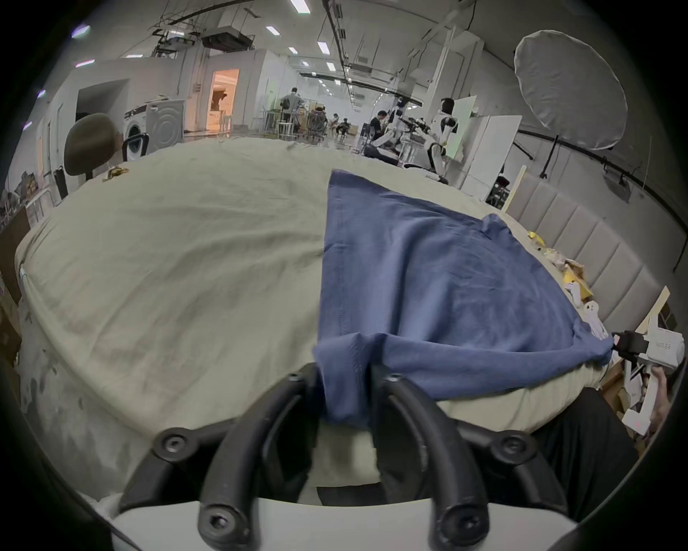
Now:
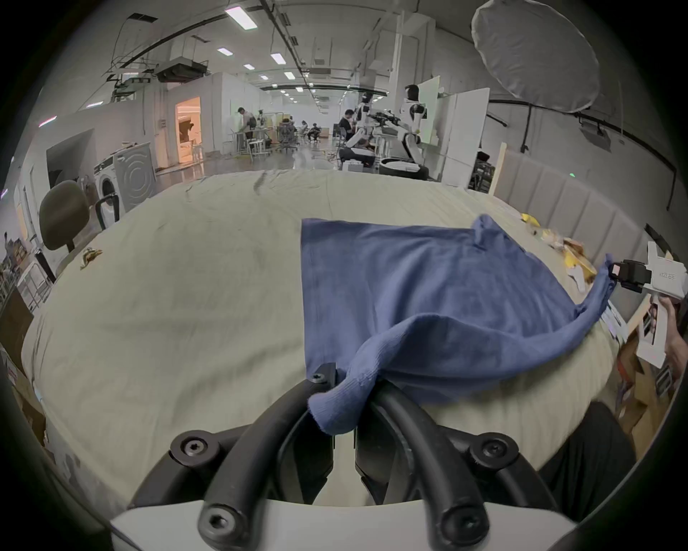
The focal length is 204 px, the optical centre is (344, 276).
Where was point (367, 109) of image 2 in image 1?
[400, 113]
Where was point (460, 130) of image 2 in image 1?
[486, 150]
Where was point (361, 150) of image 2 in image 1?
[386, 151]
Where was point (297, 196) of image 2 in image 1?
[325, 161]
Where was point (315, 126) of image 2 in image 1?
[345, 121]
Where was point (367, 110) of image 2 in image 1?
[400, 114]
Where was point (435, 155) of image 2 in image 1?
[456, 171]
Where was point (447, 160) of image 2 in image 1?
[467, 178]
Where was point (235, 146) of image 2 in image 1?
[264, 124]
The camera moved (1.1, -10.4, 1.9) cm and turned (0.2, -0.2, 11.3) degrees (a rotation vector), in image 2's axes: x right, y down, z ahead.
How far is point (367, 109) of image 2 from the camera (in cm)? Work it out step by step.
Match in image 1: (400, 113)
Lens distortion: too large to triangulate
Estimated depth ≈ 289.9 cm
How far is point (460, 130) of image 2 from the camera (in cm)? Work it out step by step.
Match in image 1: (486, 150)
Lens distortion: too large to triangulate
Estimated depth ≈ 227.4 cm
